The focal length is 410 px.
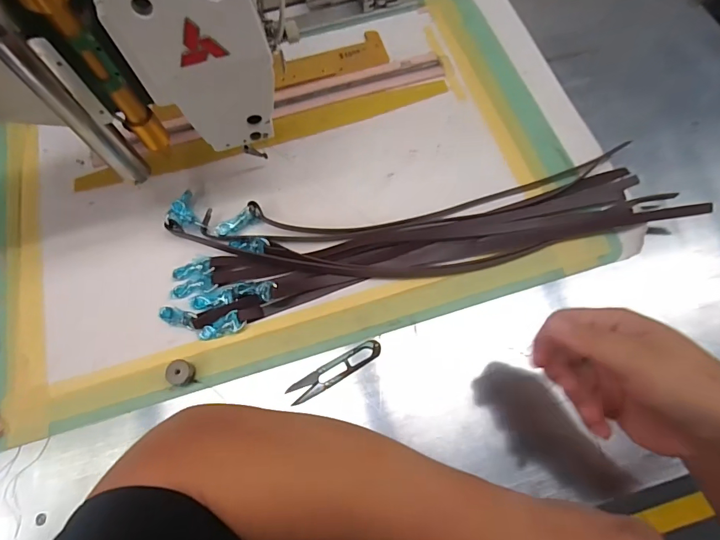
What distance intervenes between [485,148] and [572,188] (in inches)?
4.40

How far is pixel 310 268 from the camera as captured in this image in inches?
17.57

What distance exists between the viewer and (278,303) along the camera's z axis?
0.45m

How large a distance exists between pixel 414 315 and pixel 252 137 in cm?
25.1

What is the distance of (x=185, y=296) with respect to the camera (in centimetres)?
45.4

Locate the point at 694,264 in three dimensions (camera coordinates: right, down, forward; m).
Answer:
(0.363, -0.006, 0.448)

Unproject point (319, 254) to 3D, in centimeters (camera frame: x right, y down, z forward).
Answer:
(-4.4, -1.7, 45.2)

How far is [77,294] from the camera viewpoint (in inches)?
18.43

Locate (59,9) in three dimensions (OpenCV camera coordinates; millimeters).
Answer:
(-210, -181, 288)

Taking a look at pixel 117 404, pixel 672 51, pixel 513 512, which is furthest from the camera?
pixel 672 51

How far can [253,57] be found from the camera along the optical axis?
1.097 feet

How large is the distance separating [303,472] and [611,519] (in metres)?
0.21

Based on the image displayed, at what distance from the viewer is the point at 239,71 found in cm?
34.7

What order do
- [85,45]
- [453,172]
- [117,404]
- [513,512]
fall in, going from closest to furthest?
[513,512], [85,45], [117,404], [453,172]

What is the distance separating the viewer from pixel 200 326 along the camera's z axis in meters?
0.43

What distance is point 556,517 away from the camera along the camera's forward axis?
0.28m

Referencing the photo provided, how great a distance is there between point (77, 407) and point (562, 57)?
0.75m

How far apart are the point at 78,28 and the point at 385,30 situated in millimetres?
401

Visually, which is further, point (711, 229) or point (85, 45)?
point (711, 229)

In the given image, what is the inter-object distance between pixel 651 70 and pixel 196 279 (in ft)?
2.07

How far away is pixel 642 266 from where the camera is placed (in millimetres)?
480

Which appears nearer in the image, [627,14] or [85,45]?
[85,45]

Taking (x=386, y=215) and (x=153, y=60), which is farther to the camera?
(x=386, y=215)
